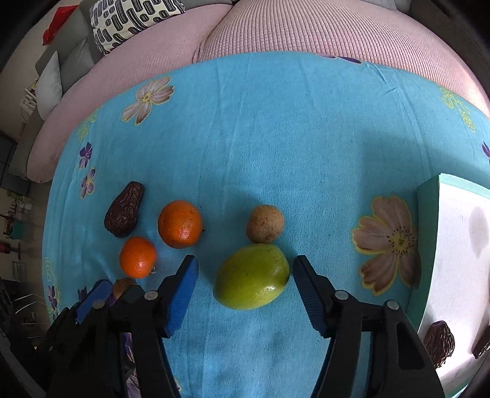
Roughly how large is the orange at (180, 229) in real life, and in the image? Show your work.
Real span ~ 3.5 cm
Endpoints: (180, 200), (180, 248)
Span in the image = 248 - 200 = 48 px
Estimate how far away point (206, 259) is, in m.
0.136
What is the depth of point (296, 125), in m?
0.139
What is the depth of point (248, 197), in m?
0.137
